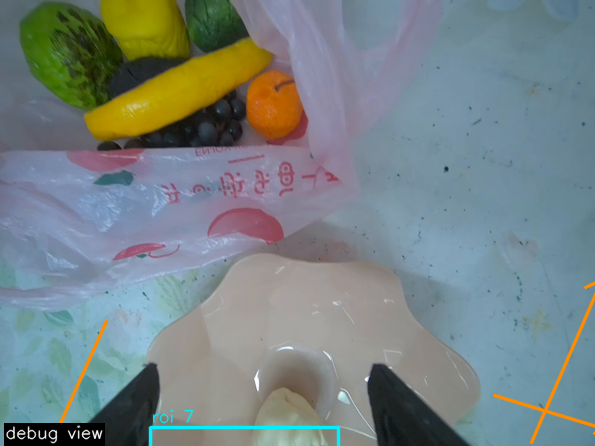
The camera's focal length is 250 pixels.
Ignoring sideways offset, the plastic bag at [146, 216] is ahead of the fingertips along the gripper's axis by 116 mm.
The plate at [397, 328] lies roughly 153 mm from the fingertips.
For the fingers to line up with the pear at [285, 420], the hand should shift 18 mm right.
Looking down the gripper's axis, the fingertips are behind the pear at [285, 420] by 50 mm.
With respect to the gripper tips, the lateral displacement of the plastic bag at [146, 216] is 87 mm left.
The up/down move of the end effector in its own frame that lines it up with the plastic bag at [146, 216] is 15 mm up.
